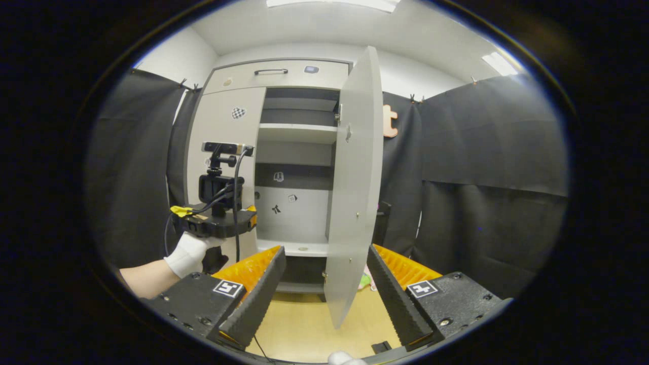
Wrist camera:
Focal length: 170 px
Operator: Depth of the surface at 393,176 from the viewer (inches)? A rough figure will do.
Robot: 37 in.
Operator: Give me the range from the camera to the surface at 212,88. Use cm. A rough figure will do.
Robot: 32 cm.
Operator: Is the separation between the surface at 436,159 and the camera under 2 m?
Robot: Yes.
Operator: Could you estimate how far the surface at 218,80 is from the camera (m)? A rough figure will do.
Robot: 0.32 m.
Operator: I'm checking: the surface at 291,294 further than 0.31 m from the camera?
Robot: Yes.
